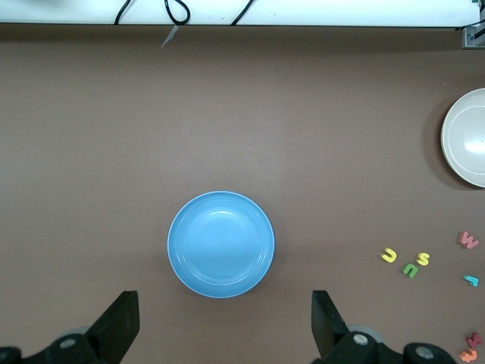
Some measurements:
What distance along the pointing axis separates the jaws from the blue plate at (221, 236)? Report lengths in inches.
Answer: around 15.3 inches
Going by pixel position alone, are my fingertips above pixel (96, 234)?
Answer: no
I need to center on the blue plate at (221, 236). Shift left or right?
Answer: left
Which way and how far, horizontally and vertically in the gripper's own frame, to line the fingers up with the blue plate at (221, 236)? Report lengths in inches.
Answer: left by 1.4 inches, down by 2.8 inches
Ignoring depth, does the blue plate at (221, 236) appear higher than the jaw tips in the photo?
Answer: yes
